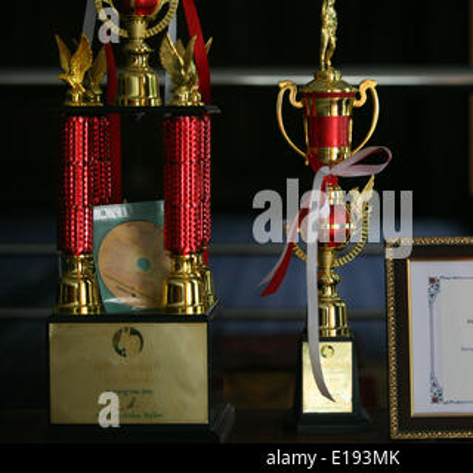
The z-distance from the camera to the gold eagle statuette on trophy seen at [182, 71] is 1.90 m.
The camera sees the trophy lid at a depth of 1.93 m.
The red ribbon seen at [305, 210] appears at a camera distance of 1.94 m.
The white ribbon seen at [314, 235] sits 1.91 m from the camera.
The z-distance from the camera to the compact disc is 1.97 m.
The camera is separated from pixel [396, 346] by 1.92 m.
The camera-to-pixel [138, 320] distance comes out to 1.89 m.
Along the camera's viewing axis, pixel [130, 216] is 1.97 m out.
